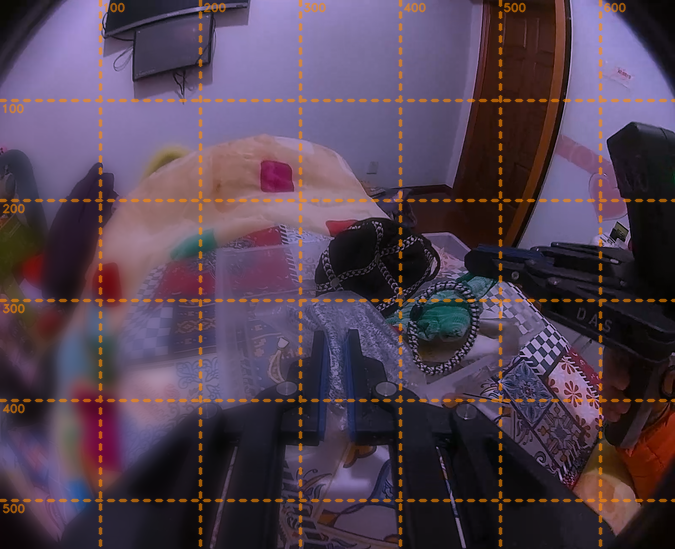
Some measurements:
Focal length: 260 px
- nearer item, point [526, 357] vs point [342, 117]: point [526, 357]
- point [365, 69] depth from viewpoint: 120 cm
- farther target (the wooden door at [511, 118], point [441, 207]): point [441, 207]
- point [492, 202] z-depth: 174 cm
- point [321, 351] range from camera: 10 cm
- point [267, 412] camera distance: 7 cm
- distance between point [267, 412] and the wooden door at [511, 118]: 214 cm
